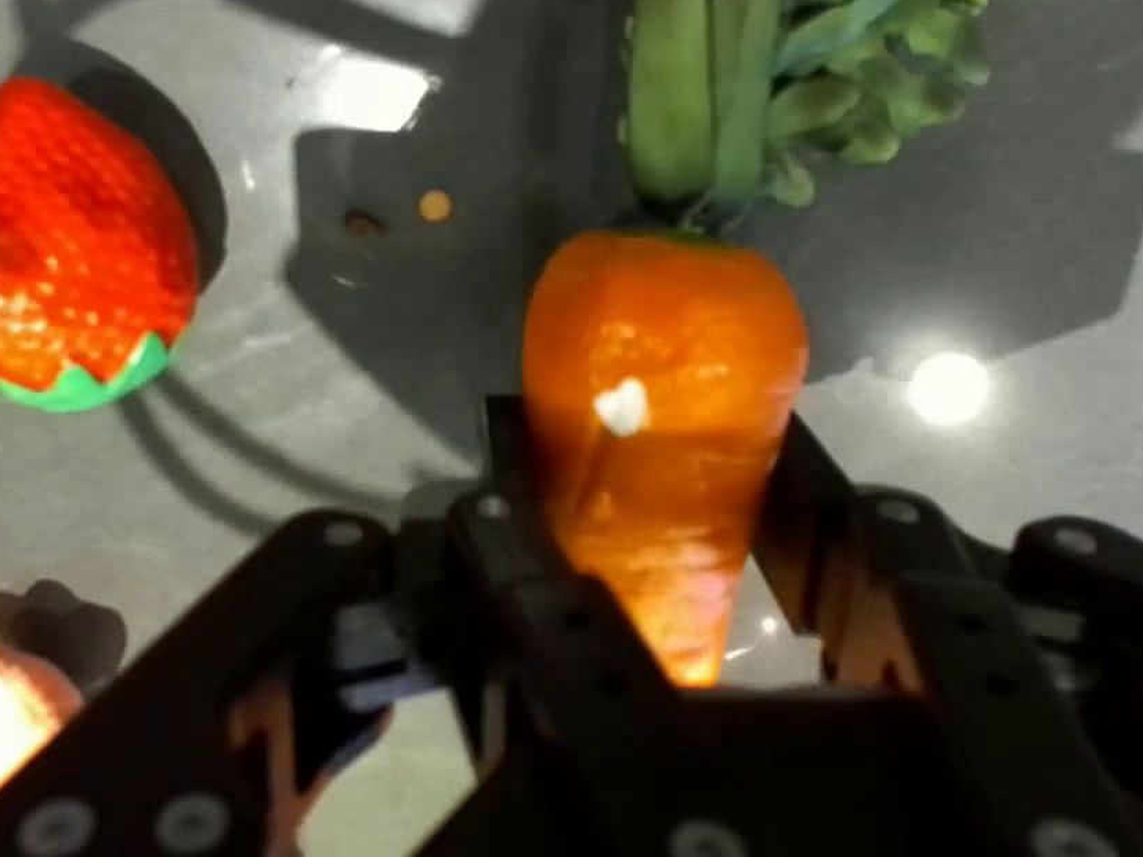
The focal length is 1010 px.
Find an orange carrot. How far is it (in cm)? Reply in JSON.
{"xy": [664, 333], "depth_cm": 13.5}
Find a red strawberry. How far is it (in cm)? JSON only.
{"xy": [42, 235], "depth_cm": 14.3}
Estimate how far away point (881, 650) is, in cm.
11.0
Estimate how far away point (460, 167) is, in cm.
17.8
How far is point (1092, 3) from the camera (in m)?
0.163
